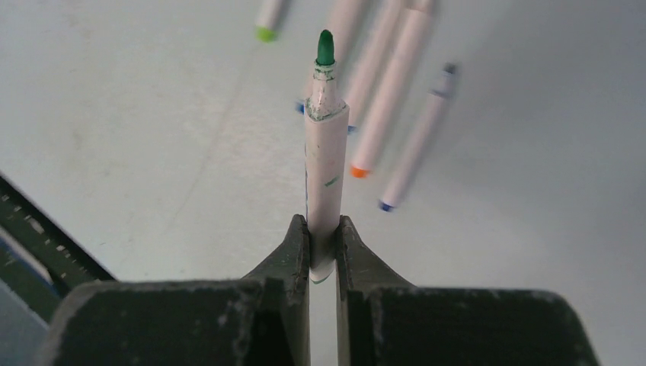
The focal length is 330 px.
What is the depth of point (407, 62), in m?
0.169
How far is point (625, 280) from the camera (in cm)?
17.0
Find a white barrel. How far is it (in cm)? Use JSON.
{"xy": [411, 40], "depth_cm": 16.4}
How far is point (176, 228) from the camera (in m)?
0.270
